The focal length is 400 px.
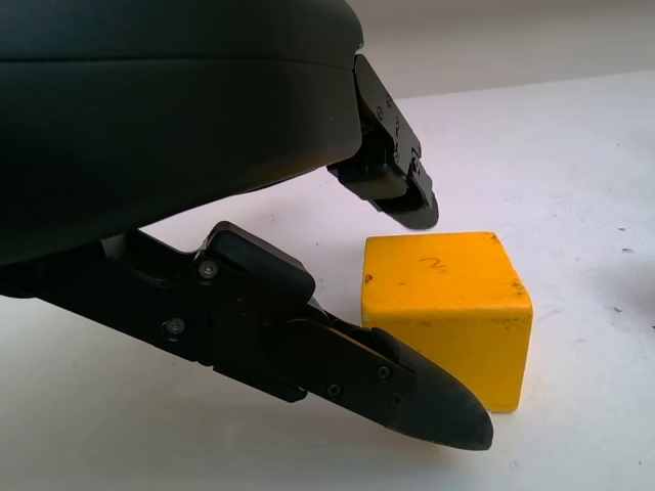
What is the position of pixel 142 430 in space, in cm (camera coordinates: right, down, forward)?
(-8.0, 8.1, 17.2)

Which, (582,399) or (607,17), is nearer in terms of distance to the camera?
(582,399)

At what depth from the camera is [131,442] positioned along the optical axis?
0.168m

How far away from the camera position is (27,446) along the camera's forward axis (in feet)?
0.565

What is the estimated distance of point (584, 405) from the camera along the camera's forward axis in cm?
15.6

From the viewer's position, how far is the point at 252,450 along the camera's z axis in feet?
0.525

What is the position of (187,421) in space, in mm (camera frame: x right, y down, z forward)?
(-60, 78, 173)

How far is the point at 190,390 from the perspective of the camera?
18.6 cm

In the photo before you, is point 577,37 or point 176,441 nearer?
point 176,441

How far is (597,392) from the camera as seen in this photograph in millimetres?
160

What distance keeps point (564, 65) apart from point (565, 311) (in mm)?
456

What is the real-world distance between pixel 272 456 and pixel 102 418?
8.2 centimetres

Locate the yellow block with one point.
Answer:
(445,306)

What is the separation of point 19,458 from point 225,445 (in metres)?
0.089

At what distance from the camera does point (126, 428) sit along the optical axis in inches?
6.85

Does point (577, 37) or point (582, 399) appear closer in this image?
point (582, 399)

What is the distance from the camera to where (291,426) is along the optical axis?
16.7 cm
